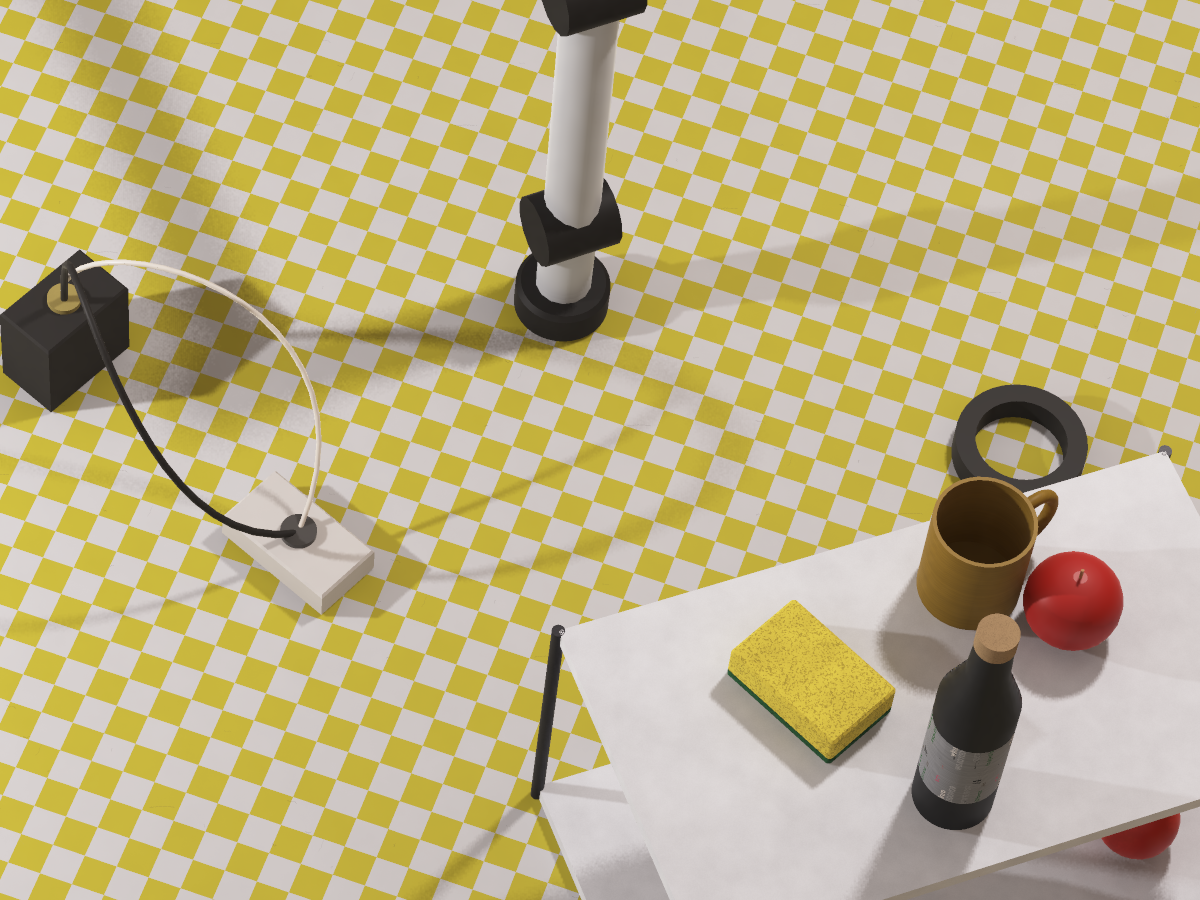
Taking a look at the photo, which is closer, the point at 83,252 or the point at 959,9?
the point at 83,252

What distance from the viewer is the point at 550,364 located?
12.856ft

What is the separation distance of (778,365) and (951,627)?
477 millimetres

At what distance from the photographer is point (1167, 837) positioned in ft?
12.009

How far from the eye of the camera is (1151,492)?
11.790 ft

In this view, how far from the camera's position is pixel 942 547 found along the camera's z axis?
135.83 inches

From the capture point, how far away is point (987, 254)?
401.1 cm

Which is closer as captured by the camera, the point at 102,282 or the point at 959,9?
the point at 102,282

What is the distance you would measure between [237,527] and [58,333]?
8.80 inches

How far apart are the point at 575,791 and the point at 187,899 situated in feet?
1.022

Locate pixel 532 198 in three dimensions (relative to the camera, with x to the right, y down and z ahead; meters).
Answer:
(-0.054, -0.202, 3.826)

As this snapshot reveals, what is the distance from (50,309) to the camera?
3806mm

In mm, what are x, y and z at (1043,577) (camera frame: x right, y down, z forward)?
(324, 93, 3477)

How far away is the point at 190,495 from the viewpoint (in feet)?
12.082

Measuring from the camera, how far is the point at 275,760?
12.145 feet

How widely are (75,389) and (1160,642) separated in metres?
0.927
